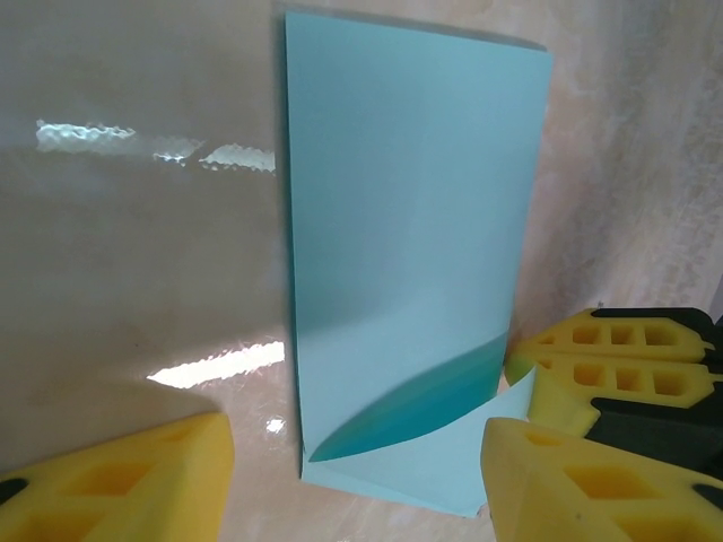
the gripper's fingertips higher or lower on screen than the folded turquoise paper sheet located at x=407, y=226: lower
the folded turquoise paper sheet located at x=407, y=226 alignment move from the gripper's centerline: right by 1.3 cm; up by 3.3 cm
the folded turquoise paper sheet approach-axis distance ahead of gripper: 4.0 cm
